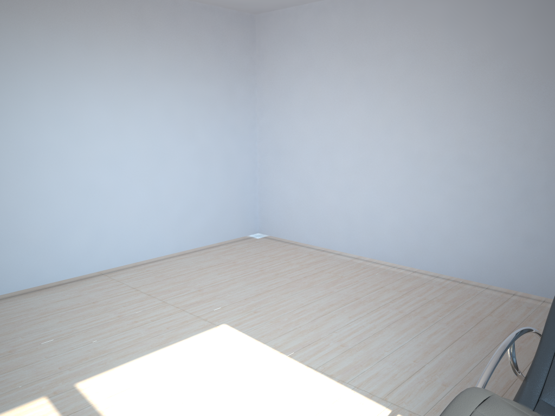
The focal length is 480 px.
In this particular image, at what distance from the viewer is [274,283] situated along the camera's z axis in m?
4.80

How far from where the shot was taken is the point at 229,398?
2817mm

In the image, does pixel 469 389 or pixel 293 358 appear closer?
pixel 469 389

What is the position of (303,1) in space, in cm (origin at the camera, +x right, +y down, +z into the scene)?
(30, -237, 550)

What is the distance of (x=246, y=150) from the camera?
251 inches

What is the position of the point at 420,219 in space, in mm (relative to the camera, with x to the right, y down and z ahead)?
(1486, 121, 5001)

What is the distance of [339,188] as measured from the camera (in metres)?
5.66

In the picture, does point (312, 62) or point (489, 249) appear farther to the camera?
point (312, 62)

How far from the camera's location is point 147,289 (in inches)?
182

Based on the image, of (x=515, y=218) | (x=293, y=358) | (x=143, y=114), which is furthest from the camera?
(x=143, y=114)

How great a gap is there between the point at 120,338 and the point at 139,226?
1948 mm

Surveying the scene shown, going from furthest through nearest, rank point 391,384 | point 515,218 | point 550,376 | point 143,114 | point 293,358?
point 143,114 → point 515,218 → point 293,358 → point 391,384 → point 550,376

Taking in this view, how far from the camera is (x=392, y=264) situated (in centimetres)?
531

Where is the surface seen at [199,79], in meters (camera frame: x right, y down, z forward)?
(-0.92, -1.52, 5.69)

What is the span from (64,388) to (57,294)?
1.78 m

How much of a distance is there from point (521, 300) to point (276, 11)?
14.0ft

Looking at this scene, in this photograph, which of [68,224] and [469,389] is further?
[68,224]

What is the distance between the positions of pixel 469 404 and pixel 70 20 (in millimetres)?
4614

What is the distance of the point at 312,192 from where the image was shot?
5.95 m

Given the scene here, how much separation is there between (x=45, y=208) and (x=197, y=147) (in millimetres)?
1881

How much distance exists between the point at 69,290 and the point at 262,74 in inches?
138

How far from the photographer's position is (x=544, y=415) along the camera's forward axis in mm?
2028

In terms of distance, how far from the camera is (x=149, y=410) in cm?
270
